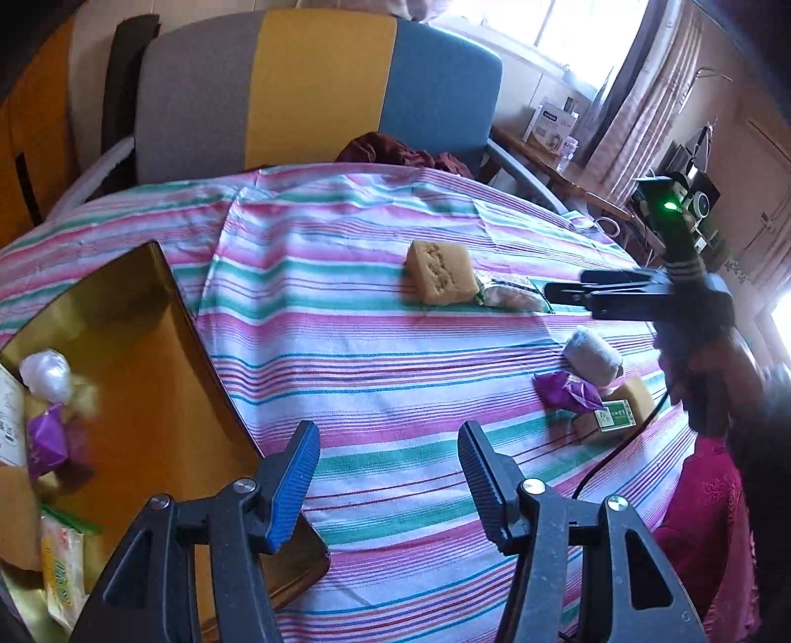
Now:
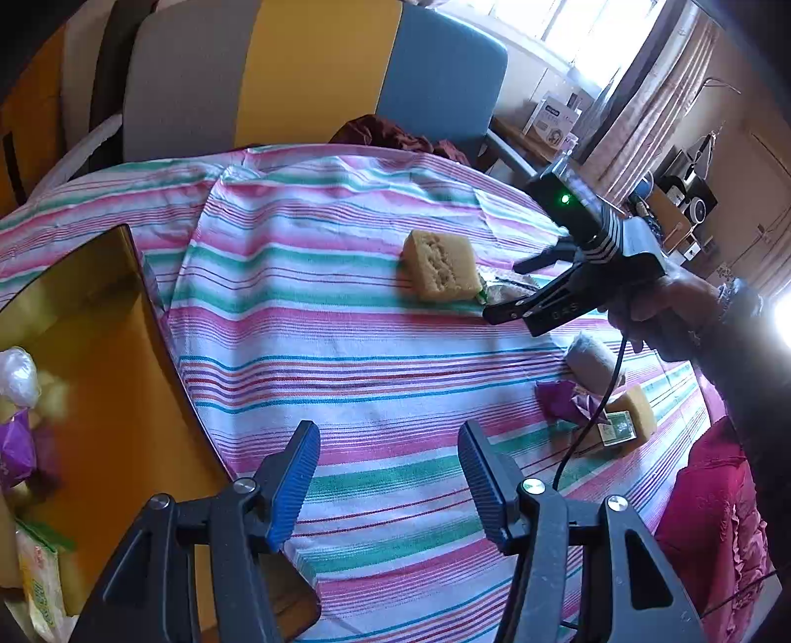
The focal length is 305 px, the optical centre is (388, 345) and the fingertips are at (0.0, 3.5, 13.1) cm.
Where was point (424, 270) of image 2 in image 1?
[425, 276]
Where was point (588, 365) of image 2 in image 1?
[585, 358]
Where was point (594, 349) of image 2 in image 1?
[590, 343]
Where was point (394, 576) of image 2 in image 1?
[400, 549]
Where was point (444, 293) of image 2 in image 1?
[444, 296]
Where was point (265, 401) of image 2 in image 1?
[285, 392]
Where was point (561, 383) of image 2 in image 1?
[557, 374]
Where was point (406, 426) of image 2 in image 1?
[411, 413]
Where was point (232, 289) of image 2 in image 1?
[253, 297]
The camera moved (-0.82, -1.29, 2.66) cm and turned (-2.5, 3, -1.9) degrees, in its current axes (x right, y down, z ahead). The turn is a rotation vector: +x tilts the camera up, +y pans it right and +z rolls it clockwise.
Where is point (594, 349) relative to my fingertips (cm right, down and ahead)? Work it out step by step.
Same point in image 1: (590, 343)
Lens distortion: too large to triangulate
Depth ≈ 25.7 cm
Right of the camera ≈ 20.8 cm
Down from the camera ≈ 0.5 cm
Offset = (right, down, depth) − fingertips = (20.8, 0.5, 25.7) − (0.0, 3.5, 13.1) = (20.8, -3.0, 12.6) cm
Between the fingers? no
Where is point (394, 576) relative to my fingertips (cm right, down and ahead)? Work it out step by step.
Same point in image 1: (400, 549)
Lens distortion: too large to triangulate
Depth ≈ 13.9 cm
Right of the camera ≈ 0.3 cm
Down from the camera ≈ 13.4 cm
Offset = (right, down, depth) − fingertips = (0.3, 13.4, 13.9) − (0.0, 3.5, 13.1) = (0.3, 9.9, 0.8) cm
Between the fingers? no
